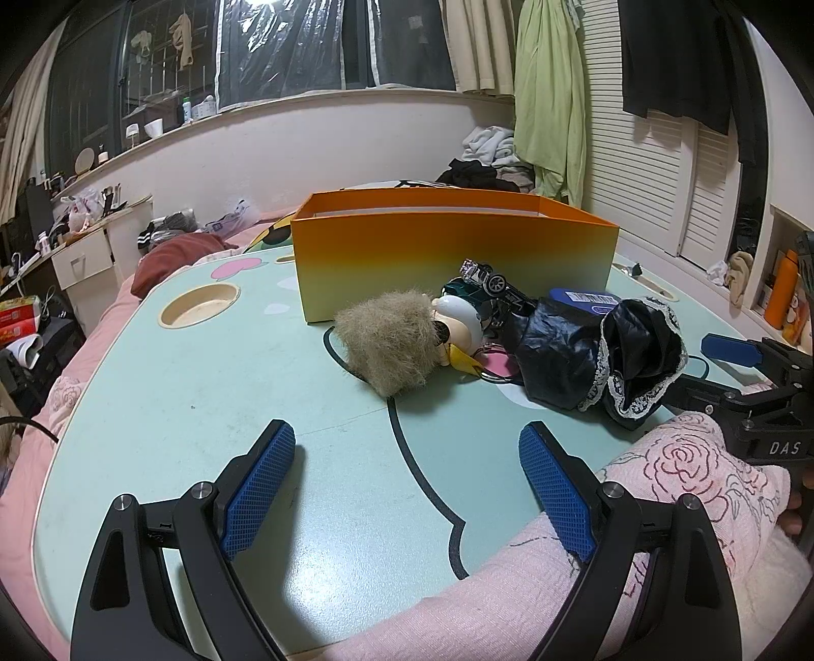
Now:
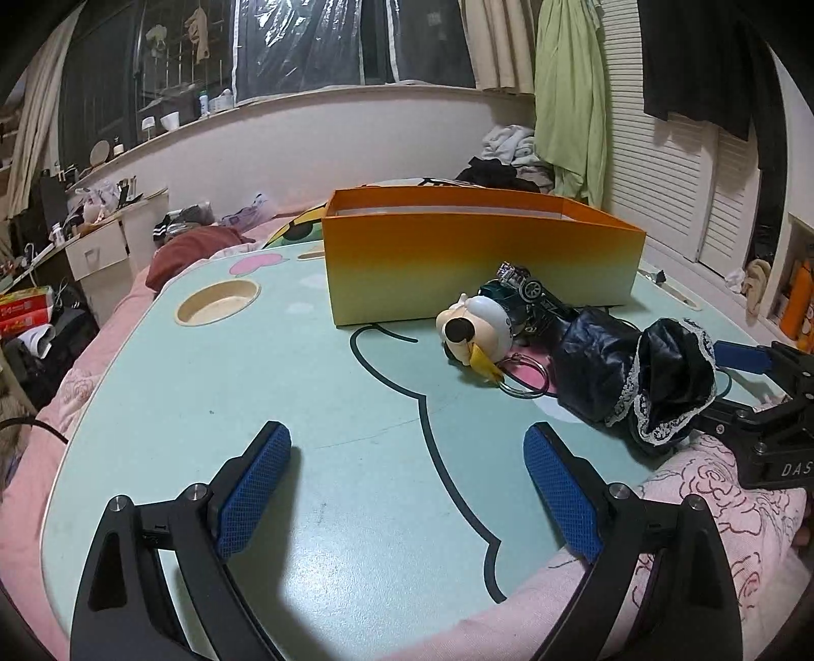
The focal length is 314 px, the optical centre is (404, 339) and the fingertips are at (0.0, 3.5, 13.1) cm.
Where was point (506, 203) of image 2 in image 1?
[481, 202]
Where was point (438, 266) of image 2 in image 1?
[408, 265]
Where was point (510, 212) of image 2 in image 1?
[483, 210]
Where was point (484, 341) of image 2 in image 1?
[460, 340]
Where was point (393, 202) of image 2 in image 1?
[368, 203]
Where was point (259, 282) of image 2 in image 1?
[239, 286]
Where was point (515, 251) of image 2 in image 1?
[486, 248]
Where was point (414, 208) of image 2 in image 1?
[387, 213]
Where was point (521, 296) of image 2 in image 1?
[485, 291]
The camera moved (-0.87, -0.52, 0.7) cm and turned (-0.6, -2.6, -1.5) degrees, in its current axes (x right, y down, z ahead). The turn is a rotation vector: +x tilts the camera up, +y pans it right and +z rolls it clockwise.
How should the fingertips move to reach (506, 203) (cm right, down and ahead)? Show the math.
Match in image 1: (481, 202)
Lens distortion: too large to triangulate
Depth by eye ≈ 27.1 cm
Right of the camera ≈ 9.8 cm
Down from the camera ≈ -13.1 cm
Offset = (right, down, depth) - fingertips = (9.8, -13.1, 27.1) - (0.0, 3.5, 13.1) = (9.8, -16.6, 14.0) cm
If I closed now, would that point be between the fingertips? no
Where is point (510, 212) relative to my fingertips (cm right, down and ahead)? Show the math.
Match in image 1: (483, 210)
Lens distortion: too large to triangulate
Depth by eye ≈ 27.6 cm
Right of the camera ≈ 10.2 cm
Down from the camera ≈ -12.4 cm
Offset = (right, down, depth) - fingertips = (10.2, -12.4, 27.6) - (0.0, 3.5, 13.1) = (10.2, -15.9, 14.5) cm
If I closed now, would that point be between the fingertips? no
